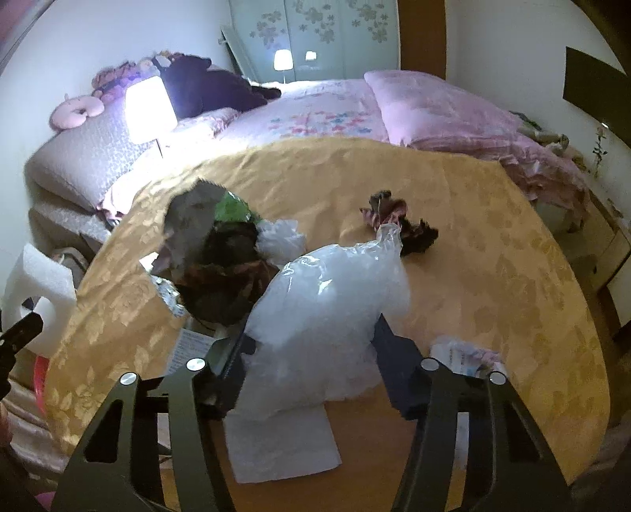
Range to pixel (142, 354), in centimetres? Pixel (142, 354) sits about 14.7 centimetres away.
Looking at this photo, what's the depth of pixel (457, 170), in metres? Depth: 0.281 metres.
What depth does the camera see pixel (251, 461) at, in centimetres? I'd estimate 9.4 centimetres.
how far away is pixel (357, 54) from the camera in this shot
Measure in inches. Maybe 91.5 inches.
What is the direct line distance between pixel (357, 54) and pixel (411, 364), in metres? Roughly 3.587 metres.
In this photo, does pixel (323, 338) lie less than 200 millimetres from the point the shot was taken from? yes
